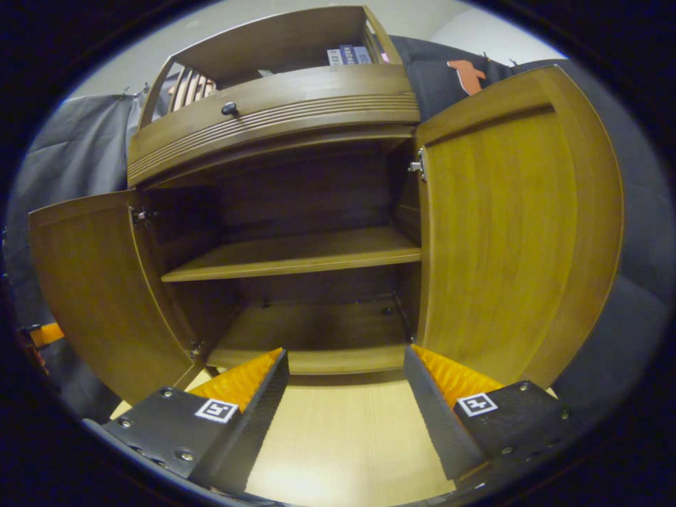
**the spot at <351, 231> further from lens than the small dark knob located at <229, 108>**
Yep.

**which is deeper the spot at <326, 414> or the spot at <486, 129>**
The spot at <326, 414>.

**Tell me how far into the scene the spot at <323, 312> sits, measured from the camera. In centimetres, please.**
71 centimetres.

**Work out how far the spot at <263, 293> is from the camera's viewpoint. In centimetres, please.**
77 centimetres.

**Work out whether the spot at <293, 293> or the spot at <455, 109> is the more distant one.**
The spot at <293, 293>.

